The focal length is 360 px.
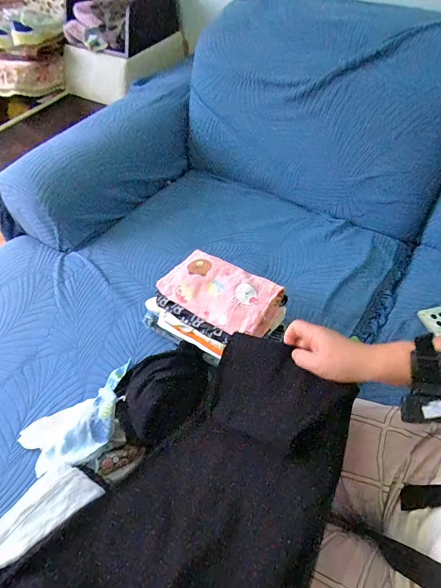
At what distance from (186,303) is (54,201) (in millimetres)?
586

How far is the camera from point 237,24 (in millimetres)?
1091

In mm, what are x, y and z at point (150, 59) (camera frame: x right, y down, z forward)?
(-268, -894, 1359)

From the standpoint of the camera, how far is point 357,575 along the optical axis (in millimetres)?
428

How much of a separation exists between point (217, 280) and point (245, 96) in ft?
2.510

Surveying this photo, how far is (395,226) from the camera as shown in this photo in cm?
101.7

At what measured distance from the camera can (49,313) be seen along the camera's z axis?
90.4 centimetres

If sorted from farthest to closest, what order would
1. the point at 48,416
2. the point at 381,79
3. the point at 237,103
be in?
1. the point at 237,103
2. the point at 381,79
3. the point at 48,416

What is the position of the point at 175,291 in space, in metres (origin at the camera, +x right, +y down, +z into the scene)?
(-0.090, -0.005, 0.714)

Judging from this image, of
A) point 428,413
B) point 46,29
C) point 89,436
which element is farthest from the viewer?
point 46,29

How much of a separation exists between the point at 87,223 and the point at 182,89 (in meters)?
0.549

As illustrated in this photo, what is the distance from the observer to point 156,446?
1.779 ft

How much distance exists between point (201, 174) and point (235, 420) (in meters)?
0.918

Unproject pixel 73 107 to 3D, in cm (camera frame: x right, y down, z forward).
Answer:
(-65.9, -83.8, 160.4)

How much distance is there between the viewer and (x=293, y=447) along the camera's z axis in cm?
47.0

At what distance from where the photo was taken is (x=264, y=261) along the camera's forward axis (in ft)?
3.223

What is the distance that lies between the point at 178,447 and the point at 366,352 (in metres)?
0.302

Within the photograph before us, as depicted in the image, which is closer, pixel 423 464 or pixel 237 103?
pixel 423 464

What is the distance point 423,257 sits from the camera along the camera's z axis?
3.228ft

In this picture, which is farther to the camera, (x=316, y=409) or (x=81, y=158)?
(x=81, y=158)

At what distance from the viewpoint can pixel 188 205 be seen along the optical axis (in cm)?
113.7

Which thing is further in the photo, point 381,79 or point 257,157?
point 257,157

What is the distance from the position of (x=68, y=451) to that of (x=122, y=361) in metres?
0.233
